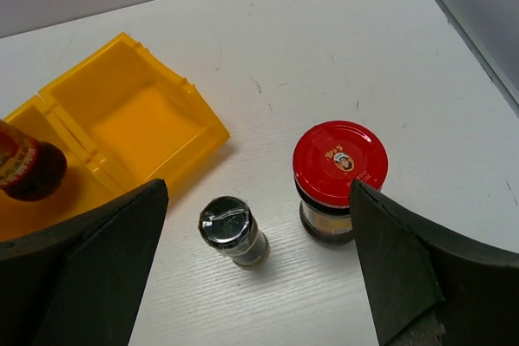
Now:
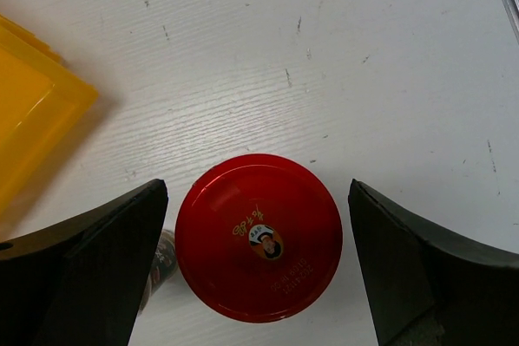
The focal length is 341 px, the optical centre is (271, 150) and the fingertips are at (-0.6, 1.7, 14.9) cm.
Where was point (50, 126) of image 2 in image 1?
[199, 150]
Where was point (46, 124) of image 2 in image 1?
[198, 148]
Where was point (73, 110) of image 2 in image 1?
[214, 143]
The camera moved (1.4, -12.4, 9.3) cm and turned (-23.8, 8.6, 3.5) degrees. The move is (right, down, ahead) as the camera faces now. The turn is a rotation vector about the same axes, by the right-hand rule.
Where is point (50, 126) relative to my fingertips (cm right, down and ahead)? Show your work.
Same point in image 1: (199, 150)
Lens distortion: small
Corrected for the turn = (199, 150) rotated by (23.8, -8.6, -3.5) degrees = (129, 3)
Disparity in y = 3 - 126 = -123 px
Pixels from centre = 3 - 150 = -147 px
Depth = (focal length * move down - pixels from centre * move ahead) / disparity = (341 * (-12.4) - (-147) * 9.3) / (-123) = (-4228.4 - (-1367.1)) / (-123) = -2861.3 / (-123) = 23.3 cm
Right of the camera: about -15.3 cm
Down from the camera: about -1.7 cm
Offset = (right, down, depth) - fingertips = (-15.3, -1.7, 23.3) - (-0.6, 1.7, 14.9) = (-14.7, -3.4, 8.4) cm
Would the fingertips close on that exact spot? no
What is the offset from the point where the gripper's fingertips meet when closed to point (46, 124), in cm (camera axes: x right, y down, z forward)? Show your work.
Same point in image 1: (198, 148)
Lens distortion: small
Corrected for the turn = (198, 148) rotated by (23.8, -8.6, -3.5) degrees = (127, 0)
Disparity in y = 0 - 124 = -124 px
Pixels from centre = 0 - 150 = -150 px
Depth = (focal length * move down - pixels from centre * move ahead) / disparity = (341 * (-12.4) - (-150) * 9.3) / (-124) = (-4228.4 - (-1395)) / (-124) = -2833.4 / (-124) = 22.9 cm
Right of the camera: about -15.4 cm
Down from the camera: about -1.8 cm
Offset = (right, down, depth) - fingertips = (-15.4, -1.8, 22.9) - (-0.6, 1.7, 14.9) = (-14.8, -3.5, 8.0) cm
Would the fingertips close on that exact spot? no
